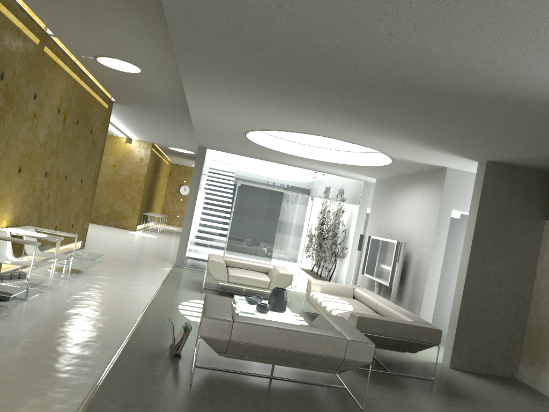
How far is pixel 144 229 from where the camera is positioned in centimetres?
1906

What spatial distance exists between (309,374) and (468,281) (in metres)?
2.65

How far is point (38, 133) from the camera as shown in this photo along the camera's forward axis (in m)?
6.72

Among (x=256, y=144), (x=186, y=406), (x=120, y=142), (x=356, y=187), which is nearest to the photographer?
(x=186, y=406)

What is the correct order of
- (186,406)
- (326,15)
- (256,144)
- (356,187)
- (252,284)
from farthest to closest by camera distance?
(356,187), (256,144), (252,284), (186,406), (326,15)

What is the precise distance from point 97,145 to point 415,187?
6.47 metres

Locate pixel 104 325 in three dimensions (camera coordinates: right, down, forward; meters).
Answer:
(-1.80, 1.27, 5.05)

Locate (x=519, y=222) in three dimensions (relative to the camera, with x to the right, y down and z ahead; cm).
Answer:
(319, 21, 619)

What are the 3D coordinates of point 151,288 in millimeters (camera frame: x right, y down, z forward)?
(-1942, 1299, 7504)

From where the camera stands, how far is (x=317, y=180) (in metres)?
11.0

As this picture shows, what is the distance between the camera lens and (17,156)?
6204 mm

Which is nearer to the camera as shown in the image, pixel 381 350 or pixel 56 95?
pixel 381 350

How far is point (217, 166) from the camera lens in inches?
420

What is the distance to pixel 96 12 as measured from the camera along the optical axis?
5196mm

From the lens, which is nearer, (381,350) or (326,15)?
(326,15)

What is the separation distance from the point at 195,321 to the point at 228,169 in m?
5.25

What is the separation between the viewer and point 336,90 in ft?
14.2

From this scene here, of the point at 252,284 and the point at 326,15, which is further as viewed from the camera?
the point at 252,284

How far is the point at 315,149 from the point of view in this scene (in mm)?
9044

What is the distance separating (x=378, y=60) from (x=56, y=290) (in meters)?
5.01

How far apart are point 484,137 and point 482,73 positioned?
1892 millimetres

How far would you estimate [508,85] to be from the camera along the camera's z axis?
3374mm

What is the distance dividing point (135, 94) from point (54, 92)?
91.1 inches
